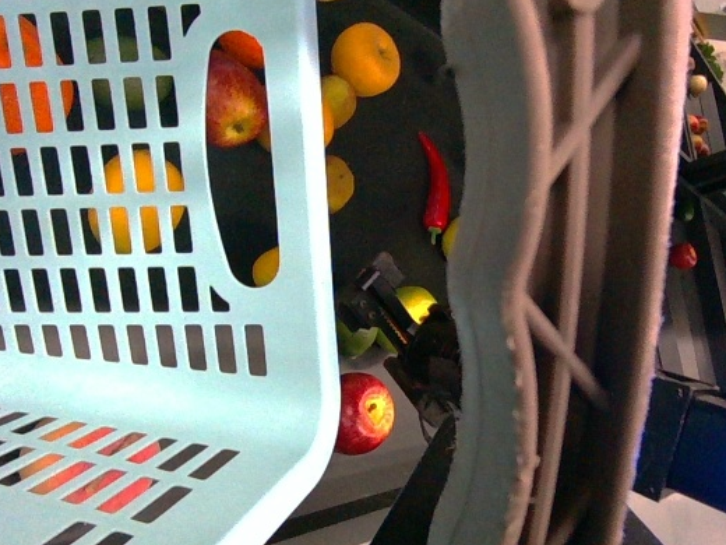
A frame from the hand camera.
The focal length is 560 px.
the red apple at (367, 403) or the basket at (182, 452) farther away: The red apple
width across the yellow fruit at (365, 51): 7.9 centimeters
Distance (the basket at (182, 452), the red apple at (367, 403)): 28.9 centimeters
the yellow fruit at (365, 51) camera depth: 63.1 centimeters
